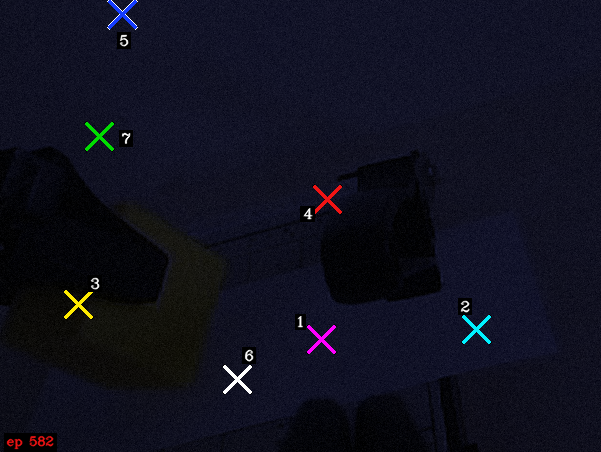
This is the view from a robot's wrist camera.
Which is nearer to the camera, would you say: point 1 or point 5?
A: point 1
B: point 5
A
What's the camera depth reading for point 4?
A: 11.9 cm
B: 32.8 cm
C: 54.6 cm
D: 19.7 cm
C
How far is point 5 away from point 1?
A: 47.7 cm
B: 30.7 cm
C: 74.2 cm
B
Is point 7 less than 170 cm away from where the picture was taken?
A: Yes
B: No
A
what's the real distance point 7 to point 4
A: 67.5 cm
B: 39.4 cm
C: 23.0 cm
C
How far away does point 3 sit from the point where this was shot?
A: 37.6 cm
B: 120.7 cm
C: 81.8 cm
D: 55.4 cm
A
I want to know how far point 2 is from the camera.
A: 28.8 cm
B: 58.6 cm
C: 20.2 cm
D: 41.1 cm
D
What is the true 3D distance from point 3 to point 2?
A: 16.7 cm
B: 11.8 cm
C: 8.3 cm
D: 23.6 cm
A
